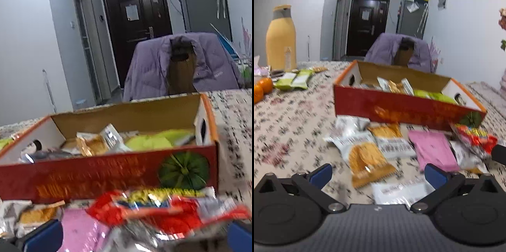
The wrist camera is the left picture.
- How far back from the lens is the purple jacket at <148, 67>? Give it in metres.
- about 1.276 m
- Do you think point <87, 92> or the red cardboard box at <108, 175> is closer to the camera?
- the red cardboard box at <108, 175>
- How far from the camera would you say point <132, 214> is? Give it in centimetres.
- about 19.1 cm
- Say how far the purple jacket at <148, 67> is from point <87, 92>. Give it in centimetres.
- about 232.5 cm
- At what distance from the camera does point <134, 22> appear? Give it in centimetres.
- about 455.4 cm
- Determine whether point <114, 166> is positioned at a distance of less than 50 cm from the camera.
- yes
